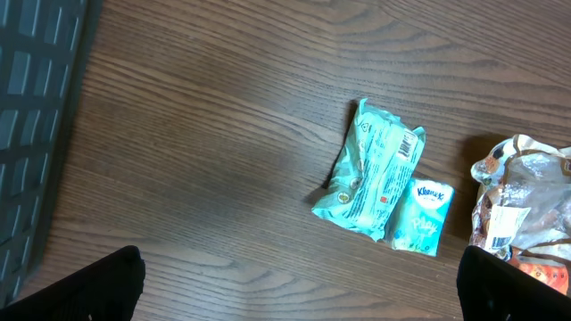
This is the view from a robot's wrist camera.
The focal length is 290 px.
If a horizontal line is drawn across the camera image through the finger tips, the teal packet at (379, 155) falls above it.
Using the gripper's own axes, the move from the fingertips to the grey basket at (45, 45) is 0.160 m to the left, 0.057 m up and 0.134 m forward.
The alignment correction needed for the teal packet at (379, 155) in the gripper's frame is 0.088 m to the right and 0.043 m down.
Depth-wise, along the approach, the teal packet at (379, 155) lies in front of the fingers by 0.178 m.
